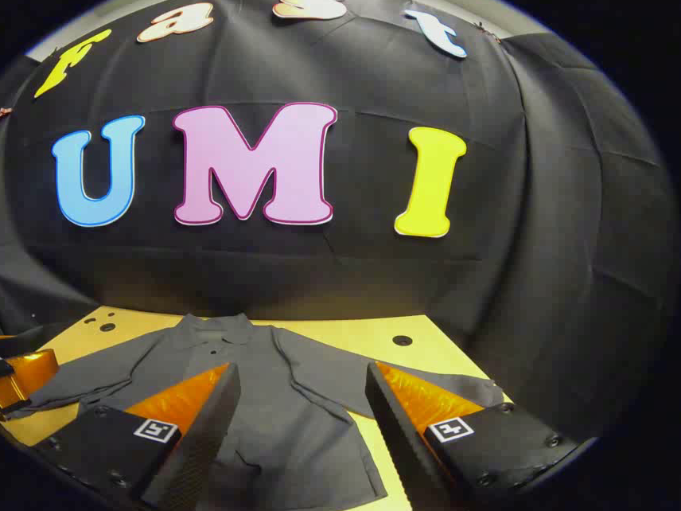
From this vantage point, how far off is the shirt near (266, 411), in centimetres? 31.9 cm
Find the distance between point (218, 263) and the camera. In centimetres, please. 53.4 cm
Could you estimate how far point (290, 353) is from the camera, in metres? 0.488 m
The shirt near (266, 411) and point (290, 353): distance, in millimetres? 176 mm
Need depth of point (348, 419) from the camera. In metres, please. 0.321 m
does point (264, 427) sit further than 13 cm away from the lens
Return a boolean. true
